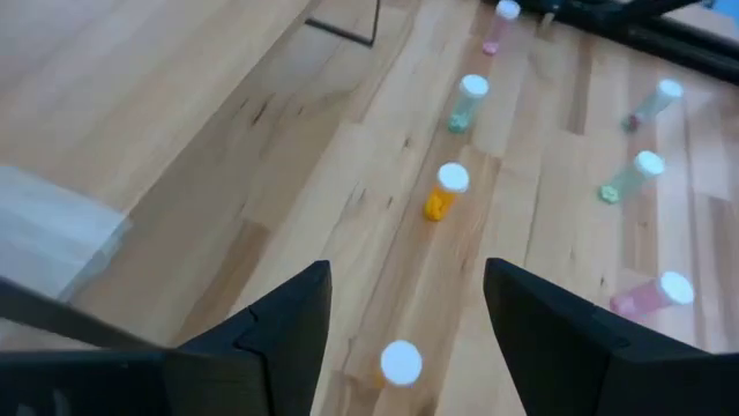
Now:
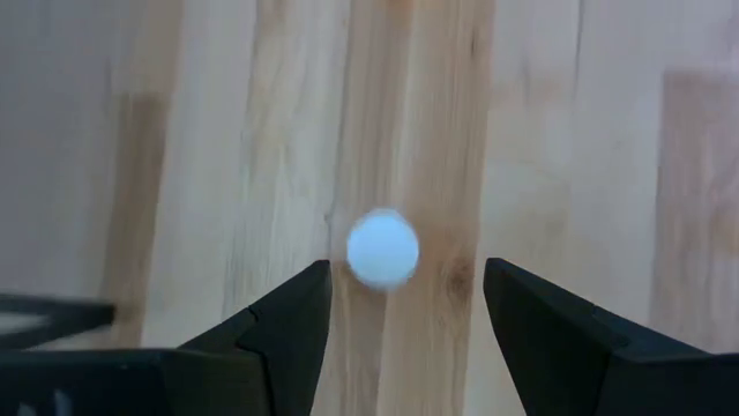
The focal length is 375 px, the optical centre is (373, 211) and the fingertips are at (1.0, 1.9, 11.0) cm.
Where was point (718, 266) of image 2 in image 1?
out of view
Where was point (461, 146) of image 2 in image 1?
[445, 323]
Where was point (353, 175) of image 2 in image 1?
[375, 320]
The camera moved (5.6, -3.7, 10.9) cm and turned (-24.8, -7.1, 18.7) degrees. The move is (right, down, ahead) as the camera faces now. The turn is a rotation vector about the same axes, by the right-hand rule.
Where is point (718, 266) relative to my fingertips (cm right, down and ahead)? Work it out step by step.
In image 1: out of view, so can't triangulate
Depth ≈ 18.4 cm
Right of the camera ≈ 17.2 cm
Down from the camera ≈ 2.7 cm
Offset = (right, down, depth) - fingertips = (17.2, 2.7, 18.4) - (1.0, 1.9, 11.0) = (16.2, 0.8, 7.4) cm
Between the fingers? no
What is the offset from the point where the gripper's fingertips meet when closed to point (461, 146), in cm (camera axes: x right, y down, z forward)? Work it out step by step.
In image 1: (445, 323)
Lens distortion: small
With the camera's turn undone = (445, 323) rotated by (24.8, 7.1, -18.7) degrees = (499, 124)
Disparity in x = 499 - 461 = 38 px
Pixels from centre = 499 - 373 = 126 px
Depth = (focal length * move right - pixels from centre * move ahead) / disparity = (375 * 5.6 - 126 * 10.9) / 38 = (2100 - 1373.4) / 38 = 726.6 / 38 = 19.1 cm
Right of the camera = (x - centre x) * depth / focal length = (461 - 373) * 19.1 / 375 = 4.5 cm
Down from the camera = (y - centre y) * depth / focal length = (146 - 211) * 19.1 / 375 = -3.3 cm
Offset = (right, down, depth) - fingertips = (4.5, -3.3, 19.1) - (1.0, 1.9, 11.0) = (3.5, -5.2, 8.1) cm
Between the fingers? no
